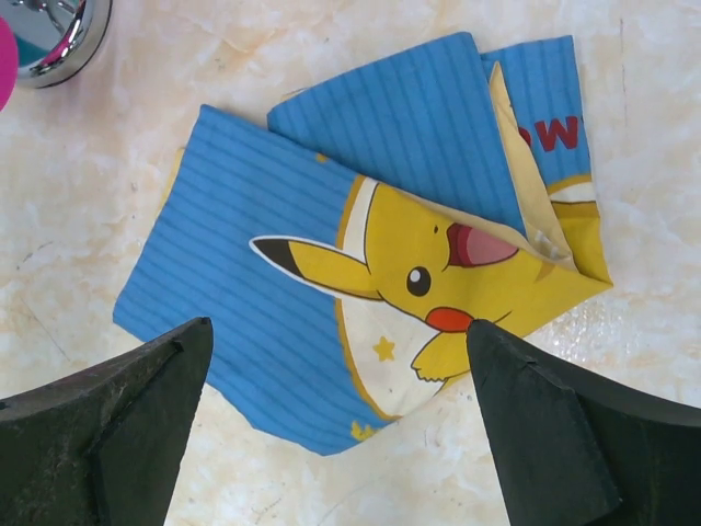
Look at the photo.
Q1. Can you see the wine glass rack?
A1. No

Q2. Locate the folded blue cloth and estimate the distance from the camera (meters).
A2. <253, 252>, 0.318 meters

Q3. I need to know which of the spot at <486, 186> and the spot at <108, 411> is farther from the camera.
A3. The spot at <486, 186>

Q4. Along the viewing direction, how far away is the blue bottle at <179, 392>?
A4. I can't tell, because I don't see any blue bottle.

